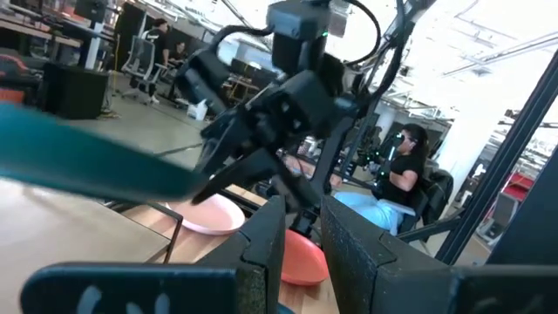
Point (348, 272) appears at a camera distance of 0.07 metres.
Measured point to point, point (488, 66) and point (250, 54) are 3.55 metres apart.
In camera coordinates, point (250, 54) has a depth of 4.98 metres.
